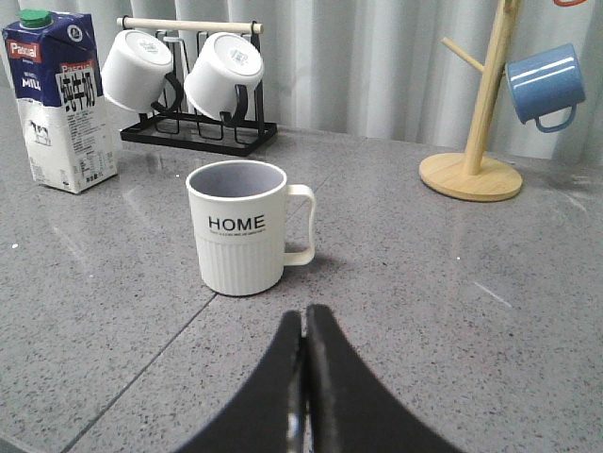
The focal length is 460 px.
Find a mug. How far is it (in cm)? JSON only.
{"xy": [237, 257], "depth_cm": 37.5}
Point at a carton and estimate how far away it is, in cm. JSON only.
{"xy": [51, 46], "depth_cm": 49.3}
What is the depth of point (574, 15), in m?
0.62
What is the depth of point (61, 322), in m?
0.37
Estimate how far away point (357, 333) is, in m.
0.36
